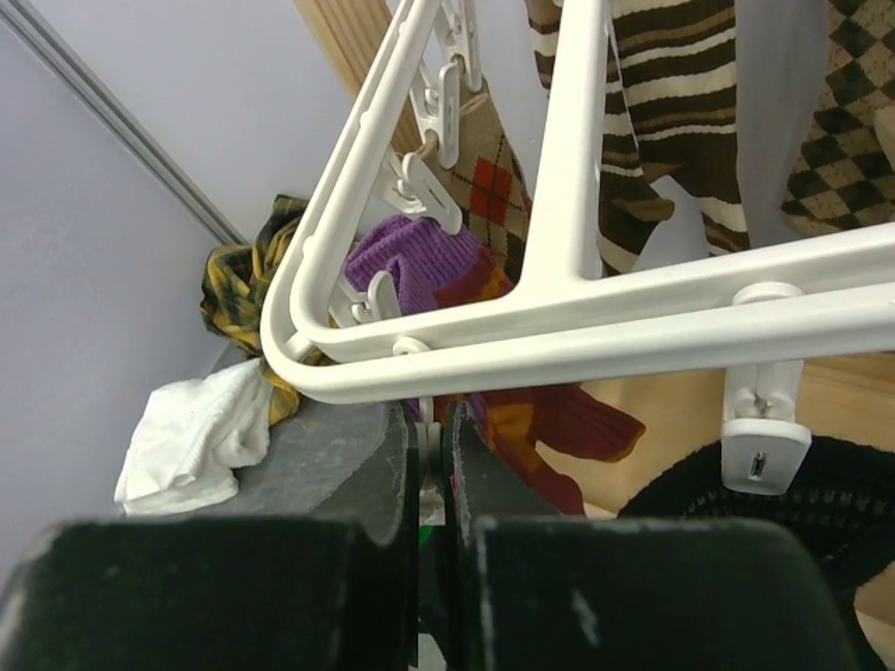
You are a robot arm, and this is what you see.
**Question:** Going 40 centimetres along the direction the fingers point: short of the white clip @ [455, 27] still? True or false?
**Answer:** false

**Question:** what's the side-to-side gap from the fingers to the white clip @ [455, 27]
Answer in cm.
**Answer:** It comes to 0.9 centimetres right.

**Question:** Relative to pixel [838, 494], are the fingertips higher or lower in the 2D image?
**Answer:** The fingertips are higher in the 2D image.

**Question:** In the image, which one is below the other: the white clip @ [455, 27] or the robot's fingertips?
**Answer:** The robot's fingertips appear below the white clip @ [455, 27] in the image.

